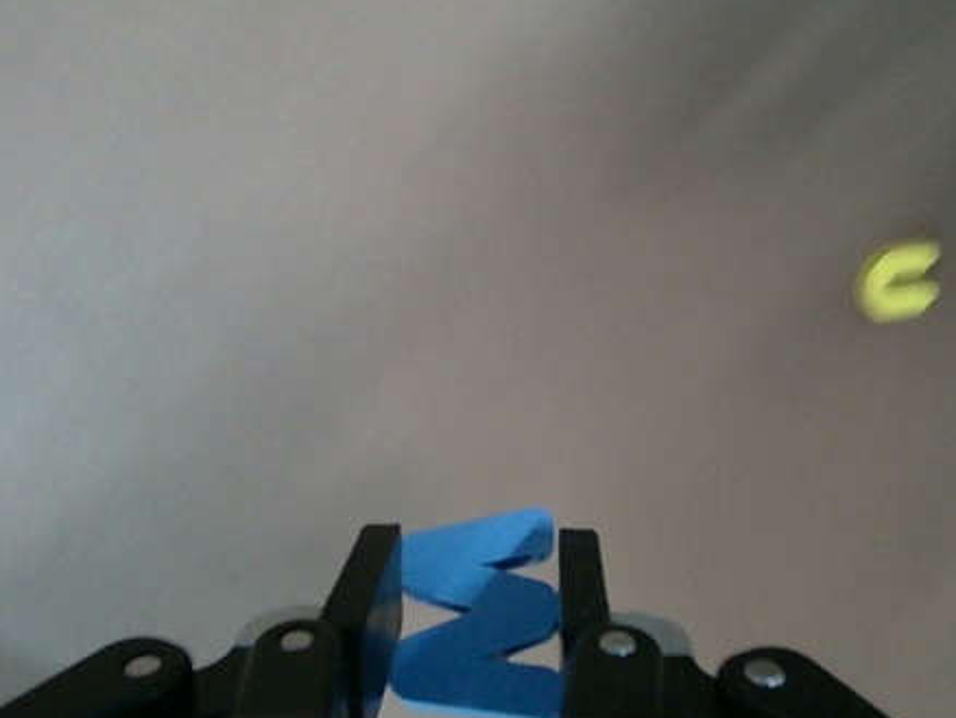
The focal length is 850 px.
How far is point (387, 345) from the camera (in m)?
0.287
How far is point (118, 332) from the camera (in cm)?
27.5
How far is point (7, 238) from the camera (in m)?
0.263
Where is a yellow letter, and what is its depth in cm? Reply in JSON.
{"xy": [895, 280], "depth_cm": 29.7}
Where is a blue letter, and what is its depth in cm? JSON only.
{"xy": [474, 616], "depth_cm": 14.5}
